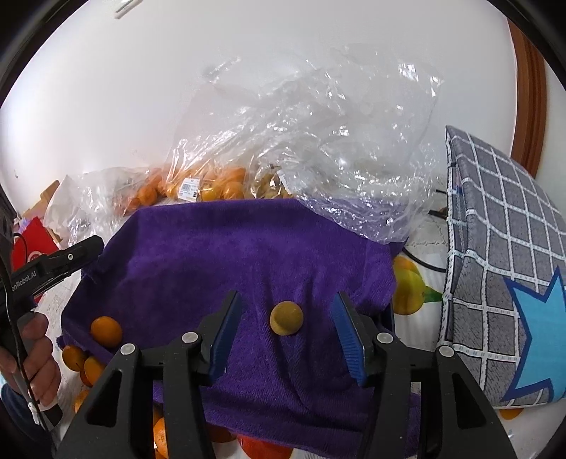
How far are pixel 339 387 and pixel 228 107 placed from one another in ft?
1.211

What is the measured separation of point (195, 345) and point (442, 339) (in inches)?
6.04

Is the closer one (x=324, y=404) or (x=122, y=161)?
(x=324, y=404)

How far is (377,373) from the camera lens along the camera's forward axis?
62mm

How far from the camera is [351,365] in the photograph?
0.077 m

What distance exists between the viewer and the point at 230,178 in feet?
1.012

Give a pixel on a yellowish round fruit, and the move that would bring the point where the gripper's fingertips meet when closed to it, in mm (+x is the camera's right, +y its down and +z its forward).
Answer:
(286, 317), offset (-2, 16, 14)

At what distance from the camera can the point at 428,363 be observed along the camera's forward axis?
6.1 centimetres

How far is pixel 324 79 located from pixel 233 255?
0.890ft

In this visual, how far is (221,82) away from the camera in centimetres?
20.9

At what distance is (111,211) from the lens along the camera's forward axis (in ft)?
0.978

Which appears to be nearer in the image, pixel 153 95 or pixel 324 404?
pixel 324 404

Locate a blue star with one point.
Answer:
(543,334)

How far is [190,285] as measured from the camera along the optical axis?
0.201 m

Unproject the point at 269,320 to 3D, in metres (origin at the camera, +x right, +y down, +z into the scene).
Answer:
(-0.013, 0.061, 0.160)

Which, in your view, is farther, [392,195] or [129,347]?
[392,195]

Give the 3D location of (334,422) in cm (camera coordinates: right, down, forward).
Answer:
(2.7, 10.2, 8.9)

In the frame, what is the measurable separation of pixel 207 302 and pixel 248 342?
0.187 feet

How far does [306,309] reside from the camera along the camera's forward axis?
0.163 meters
